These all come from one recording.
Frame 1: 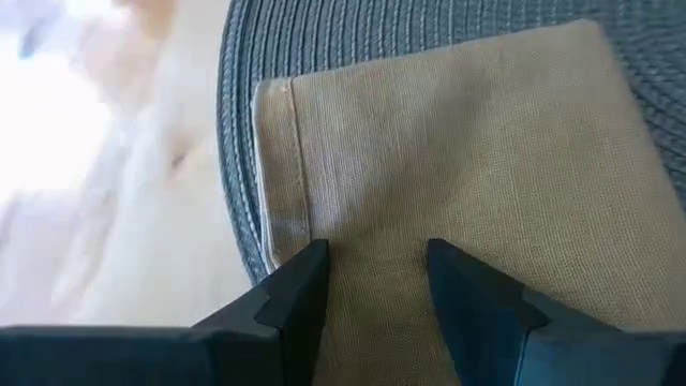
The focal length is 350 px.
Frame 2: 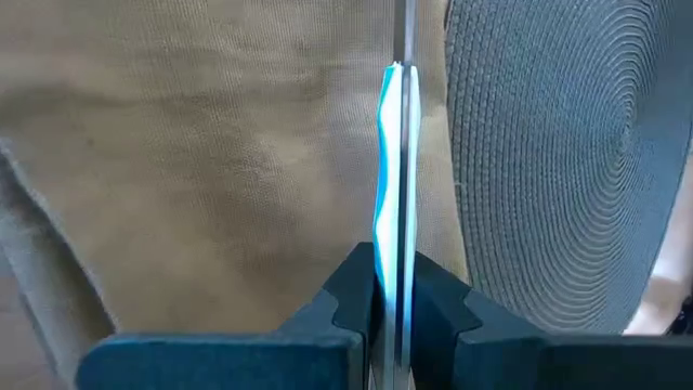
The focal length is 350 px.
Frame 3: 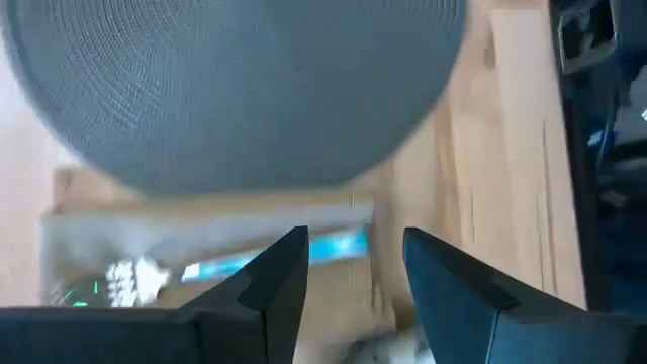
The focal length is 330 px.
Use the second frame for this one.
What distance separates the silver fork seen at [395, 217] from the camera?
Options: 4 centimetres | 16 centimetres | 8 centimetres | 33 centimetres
8 centimetres
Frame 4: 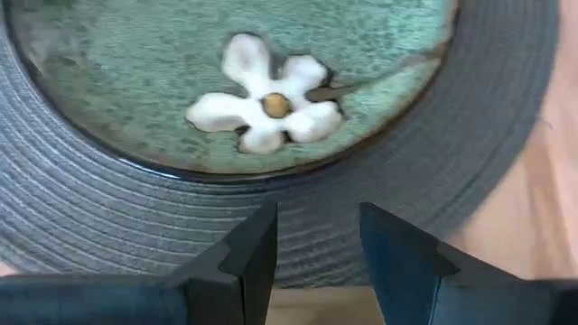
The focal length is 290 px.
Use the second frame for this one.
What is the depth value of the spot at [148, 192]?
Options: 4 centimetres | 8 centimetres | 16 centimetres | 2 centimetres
8 centimetres
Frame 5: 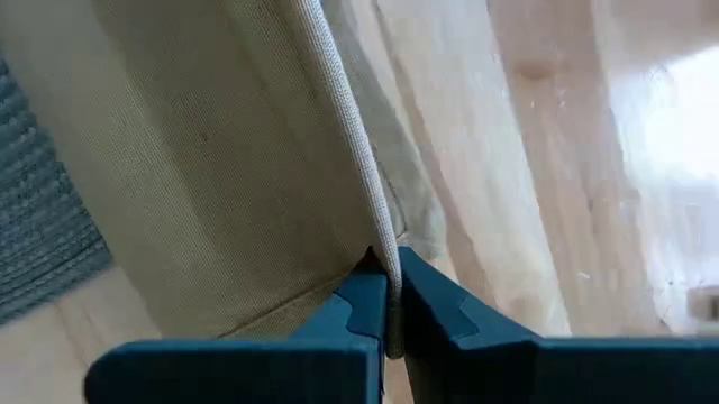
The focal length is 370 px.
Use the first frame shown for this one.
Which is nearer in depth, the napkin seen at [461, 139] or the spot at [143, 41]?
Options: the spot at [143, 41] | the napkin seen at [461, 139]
the napkin seen at [461, 139]
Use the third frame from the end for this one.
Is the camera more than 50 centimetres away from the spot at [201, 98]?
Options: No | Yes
No
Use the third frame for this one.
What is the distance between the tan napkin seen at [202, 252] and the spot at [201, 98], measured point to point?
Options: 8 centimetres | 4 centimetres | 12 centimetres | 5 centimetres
12 centimetres
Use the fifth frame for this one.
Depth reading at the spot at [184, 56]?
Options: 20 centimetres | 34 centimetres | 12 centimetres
12 centimetres
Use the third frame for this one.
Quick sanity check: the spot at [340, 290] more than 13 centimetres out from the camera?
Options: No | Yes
Yes
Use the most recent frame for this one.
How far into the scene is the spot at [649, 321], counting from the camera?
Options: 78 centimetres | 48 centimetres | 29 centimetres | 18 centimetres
18 centimetres
